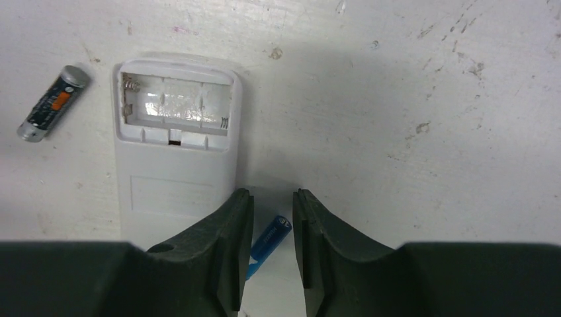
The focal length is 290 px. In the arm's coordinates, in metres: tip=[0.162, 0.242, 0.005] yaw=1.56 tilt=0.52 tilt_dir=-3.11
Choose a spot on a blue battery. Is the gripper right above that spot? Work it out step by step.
Blue battery: at (270, 240)
Going straight down, the gripper lands at: (272, 192)
Gap right in the image ≈ -0.001 m
Gap up in the image ≈ -0.026 m
Image right, in the arm's axes = (cos(yaw), sin(yaw)) = (cos(1.56), sin(1.56)) = (0.011, 1.000)
Image up, in the arm's axes = (-sin(yaw), cos(yaw)) = (-1.000, 0.011)
Move = gap right × image right + gap up × image up = -0.001 × (0.011, 1.000) + (-0.026) × (-1.000, 0.011) = (0.026, -0.001) m
New position = tip + move = (0.162, 0.242) + (0.026, -0.001) = (0.188, 0.241) m
Length of the move = √(0.026² + (-0.001)²) = 0.026 m
Lined up (within 0.02 m)? 0.026 ≥ 0.02, so no
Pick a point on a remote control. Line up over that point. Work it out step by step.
Remote control: at (175, 179)
Going straight down, the gripper lands at: (272, 192)
Gap right in the image ≈ -0.043 m
Gap up in the image ≈ 0.015 m
Image right, in the arm's axes = (cos(yaw), sin(yaw)) = (cos(1.56), sin(1.56)) = (0.011, 1.000)
Image up, in the arm's axes = (-sin(yaw), cos(yaw)) = (-1.000, 0.011)
Move = gap right × image right + gap up × image up = -0.043 × (0.011, 1.000) + 0.015 × (-1.000, 0.011) = (-0.015, -0.043) m
New position = tip + move = (0.162, 0.242) + (-0.015, -0.043) = (0.147, 0.199) m
Length of the move = √((-0.015)² + (-0.043)²) = 0.046 m
Already lined up (within 0.02 m)? 0.046 ≥ 0.02, so no
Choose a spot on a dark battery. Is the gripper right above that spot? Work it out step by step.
Dark battery: at (51, 103)
Going straight down, the gripper lands at: (272, 192)
Gap right in the image ≈ -0.101 m
Gap up in the image ≈ 0.047 m
Image right, in the arm's axes = (cos(yaw), sin(yaw)) = (cos(1.56), sin(1.56)) = (0.011, 1.000)
Image up, in the arm's axes = (-sin(yaw), cos(yaw)) = (-1.000, 0.011)
Move = gap right × image right + gap up × image up = -0.101 × (0.011, 1.000) + 0.047 × (-1.000, 0.011) = (-0.048, -0.100) m
New position = tip + move = (0.162, 0.242) + (-0.048, -0.100) = (0.114, 0.142) m
Length of the move = √((-0.048)² + (-0.100)²) = 0.111 m
Lined up (within 0.02 m)? 0.111 ≥ 0.02, so no
